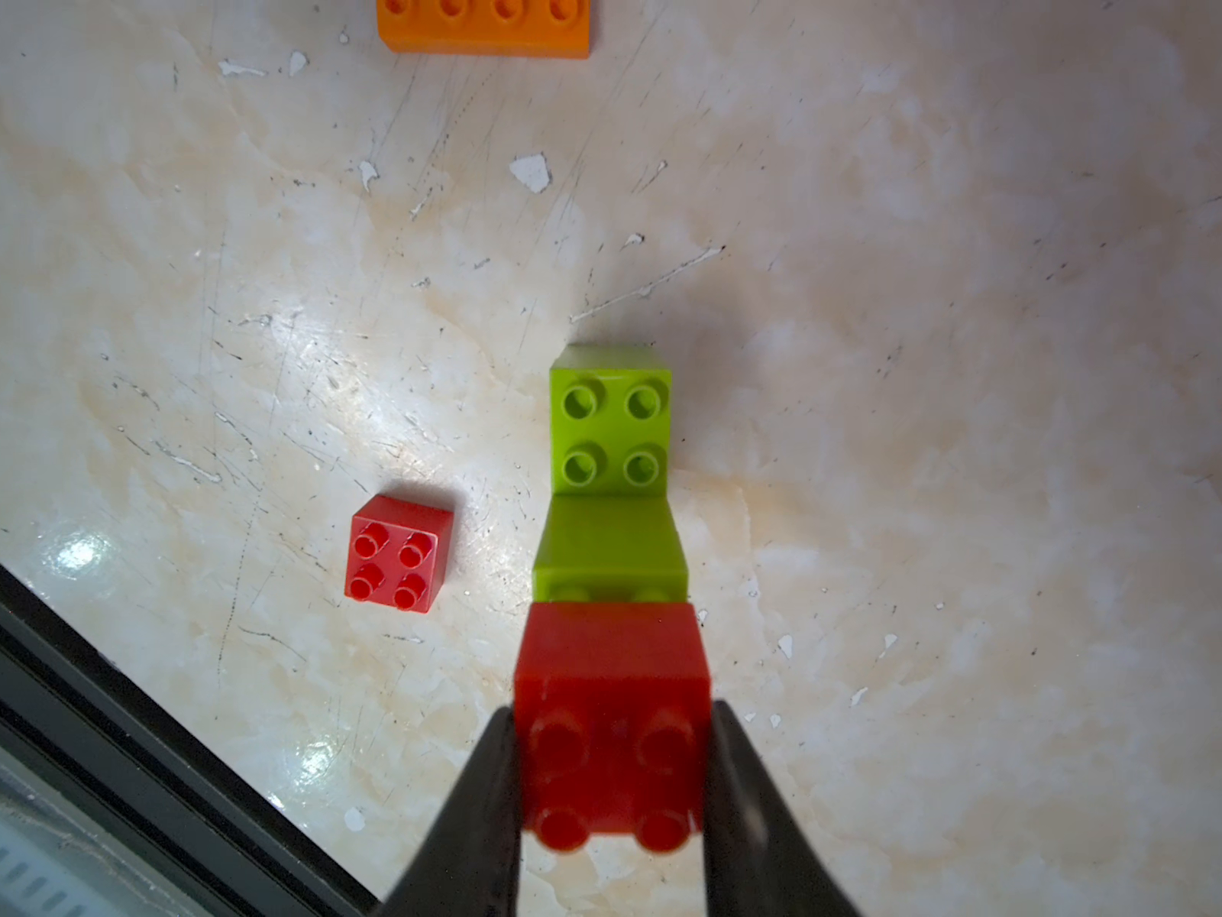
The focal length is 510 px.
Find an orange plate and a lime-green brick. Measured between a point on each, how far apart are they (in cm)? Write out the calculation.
Orange plate: pixel (555, 33), depth ~ 15.5 cm
Lime-green brick: pixel (606, 383), depth ~ 13.2 cm
Offset in the image plane ~ 10.2 cm
Depth offset = 15.5 - 13.2 = 2.3 cm
Distance = sqrt(offset in the image plane**2 + depth offset**2) = sqrt(10.2**2 + 2.3**2) = 10.5 cm
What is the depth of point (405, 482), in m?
0.20
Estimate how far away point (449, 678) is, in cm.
22.2
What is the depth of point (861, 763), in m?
0.23
